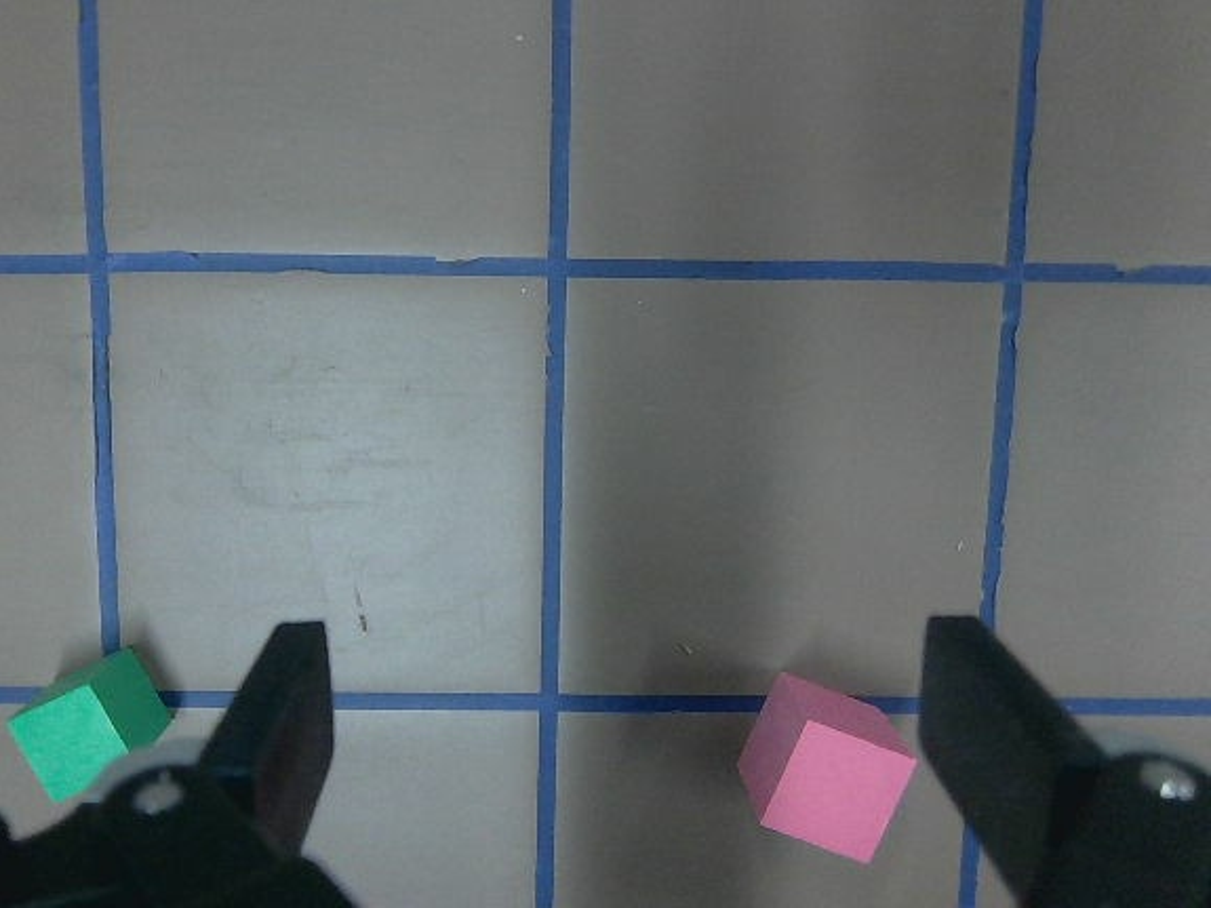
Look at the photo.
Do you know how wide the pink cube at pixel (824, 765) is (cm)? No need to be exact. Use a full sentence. From the image, the width of the pink cube at pixel (824, 765) is estimated at 8 centimeters.
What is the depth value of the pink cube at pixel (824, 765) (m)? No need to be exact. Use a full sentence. Measured from the camera, the pink cube at pixel (824, 765) is 0.48 meters away.
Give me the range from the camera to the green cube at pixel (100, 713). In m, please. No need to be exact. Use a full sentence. The z-distance from the camera to the green cube at pixel (100, 713) is 0.48 meters.
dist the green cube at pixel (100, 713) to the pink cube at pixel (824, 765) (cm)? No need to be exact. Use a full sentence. The Euclidean distance from the green cube at pixel (100, 713) to the pink cube at pixel (824, 765) measures 35 centimeters.
